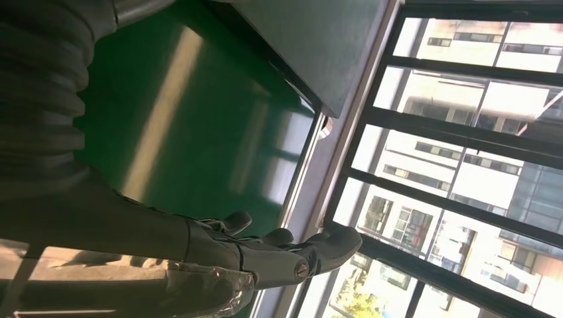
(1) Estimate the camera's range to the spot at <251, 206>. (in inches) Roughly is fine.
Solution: 22 inches
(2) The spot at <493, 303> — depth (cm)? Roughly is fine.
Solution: 198 centimetres
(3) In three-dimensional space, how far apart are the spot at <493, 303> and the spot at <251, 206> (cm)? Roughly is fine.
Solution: 229 centimetres
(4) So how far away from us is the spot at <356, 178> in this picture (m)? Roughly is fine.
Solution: 2.60 metres
